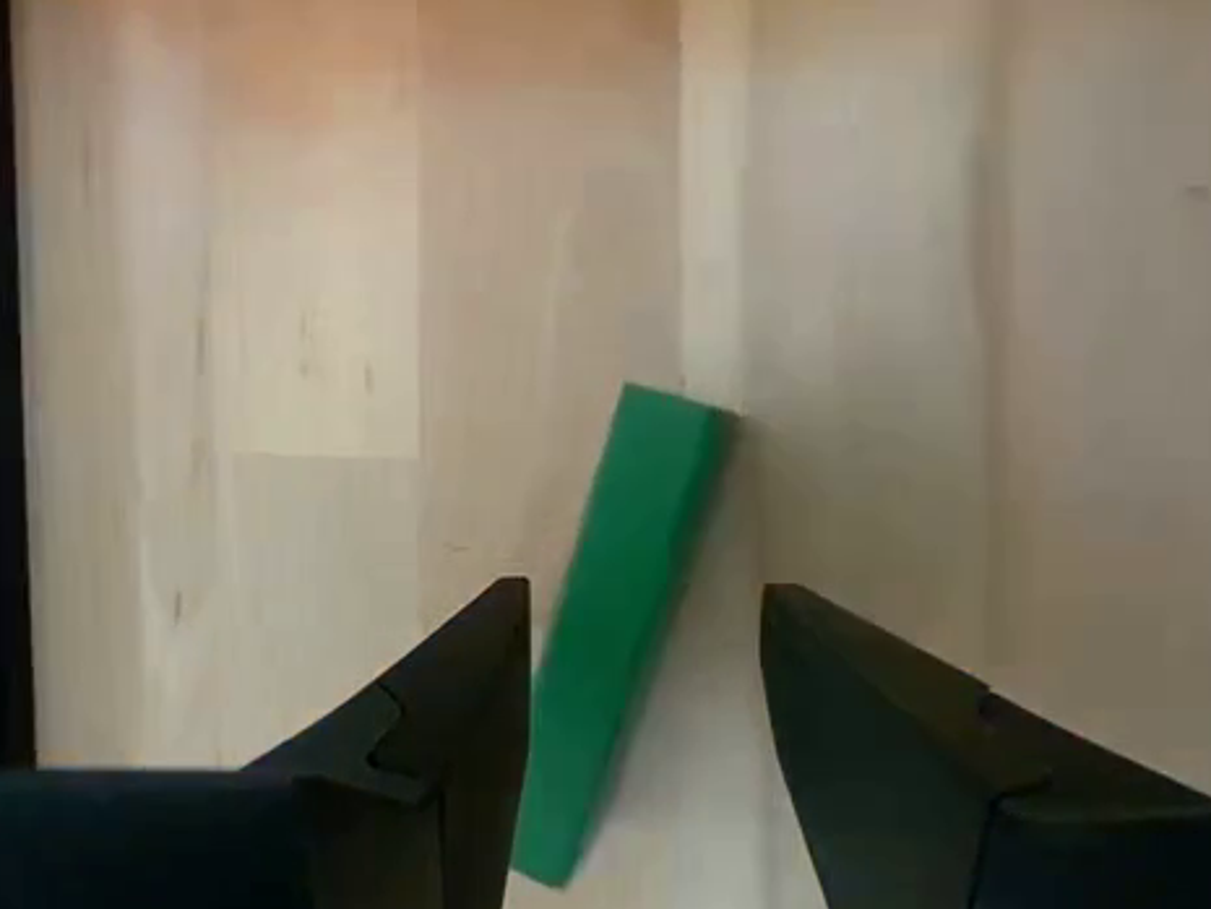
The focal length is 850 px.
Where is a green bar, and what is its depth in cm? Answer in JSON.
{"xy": [618, 634], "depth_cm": 12.0}
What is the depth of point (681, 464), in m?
0.12
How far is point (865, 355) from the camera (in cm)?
12.9
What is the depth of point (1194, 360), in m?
0.12
